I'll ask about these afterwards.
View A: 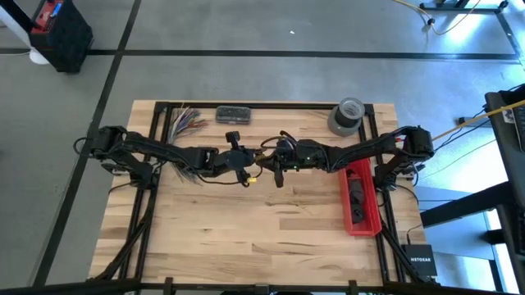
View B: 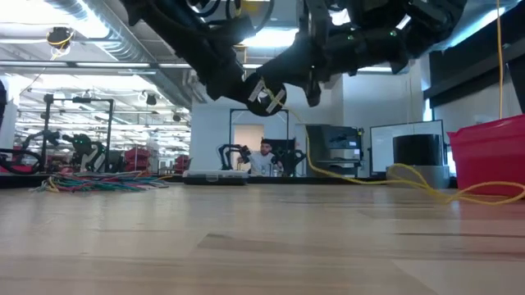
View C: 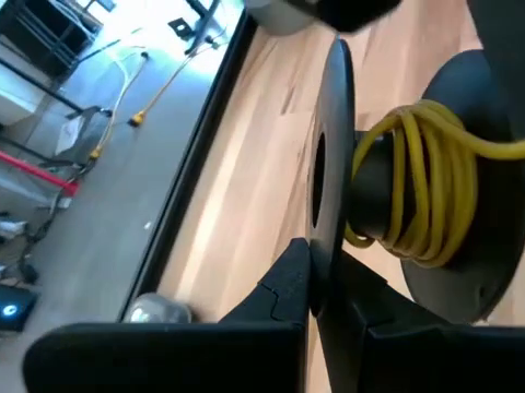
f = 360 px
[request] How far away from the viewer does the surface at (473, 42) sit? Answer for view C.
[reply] Roughly 0.28m
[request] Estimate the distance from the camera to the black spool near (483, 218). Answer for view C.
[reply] Roughly 0.09m
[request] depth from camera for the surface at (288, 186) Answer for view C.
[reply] Roughly 0.34m
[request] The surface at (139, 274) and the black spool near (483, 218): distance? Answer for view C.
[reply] Roughly 0.36m
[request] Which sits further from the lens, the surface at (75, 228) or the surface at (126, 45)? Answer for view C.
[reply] The surface at (126, 45)
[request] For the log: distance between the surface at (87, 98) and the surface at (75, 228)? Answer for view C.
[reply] Roughly 1.67m
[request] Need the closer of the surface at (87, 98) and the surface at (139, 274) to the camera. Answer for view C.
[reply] The surface at (139, 274)
